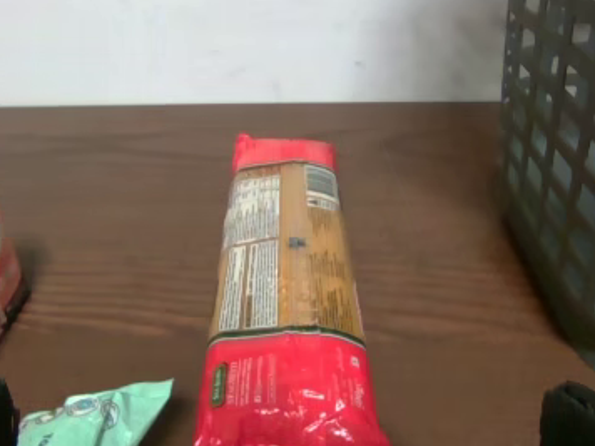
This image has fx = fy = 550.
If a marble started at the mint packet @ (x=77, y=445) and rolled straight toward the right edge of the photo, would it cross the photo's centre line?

yes

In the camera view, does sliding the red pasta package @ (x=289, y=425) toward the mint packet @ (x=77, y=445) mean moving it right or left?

left

